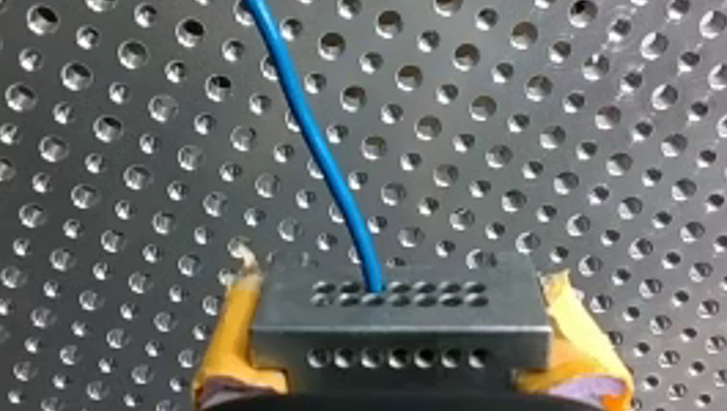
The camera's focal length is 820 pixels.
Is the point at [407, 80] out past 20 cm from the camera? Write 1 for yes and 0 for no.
1
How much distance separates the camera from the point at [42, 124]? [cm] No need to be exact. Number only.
28
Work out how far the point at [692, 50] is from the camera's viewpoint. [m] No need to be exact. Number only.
0.28
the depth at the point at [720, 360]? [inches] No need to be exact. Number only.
14
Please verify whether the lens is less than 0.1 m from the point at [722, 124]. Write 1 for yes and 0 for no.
0
